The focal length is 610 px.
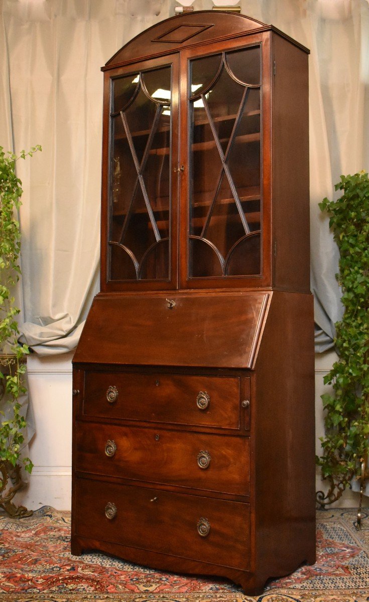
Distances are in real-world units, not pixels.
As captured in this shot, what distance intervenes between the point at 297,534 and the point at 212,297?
0.94 meters

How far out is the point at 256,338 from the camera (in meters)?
2.12

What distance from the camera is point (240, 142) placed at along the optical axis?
2.32 metres

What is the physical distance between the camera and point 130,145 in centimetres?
258

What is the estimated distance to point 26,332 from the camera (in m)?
3.17

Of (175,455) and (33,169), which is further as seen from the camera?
(33,169)

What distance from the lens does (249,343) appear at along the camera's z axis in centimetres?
212

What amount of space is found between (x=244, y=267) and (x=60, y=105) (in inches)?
63.2

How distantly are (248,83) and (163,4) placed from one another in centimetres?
121

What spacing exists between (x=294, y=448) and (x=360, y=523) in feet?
2.46

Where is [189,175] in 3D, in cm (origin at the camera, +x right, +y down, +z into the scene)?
(2, -50, 243)

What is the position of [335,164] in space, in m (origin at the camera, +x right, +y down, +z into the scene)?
(0.76, -0.69, 3.10)

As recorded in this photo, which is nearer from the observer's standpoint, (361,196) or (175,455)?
(175,455)

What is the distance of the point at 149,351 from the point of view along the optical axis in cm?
234

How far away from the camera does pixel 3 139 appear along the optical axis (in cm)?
326

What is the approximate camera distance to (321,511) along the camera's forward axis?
2973 mm

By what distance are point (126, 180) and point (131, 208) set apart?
130 millimetres

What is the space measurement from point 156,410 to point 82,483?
0.48 meters

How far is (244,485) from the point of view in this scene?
6.84 ft

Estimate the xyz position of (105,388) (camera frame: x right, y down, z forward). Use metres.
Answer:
(-0.32, 0.35, 2.45)

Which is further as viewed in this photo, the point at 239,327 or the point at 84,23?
the point at 84,23
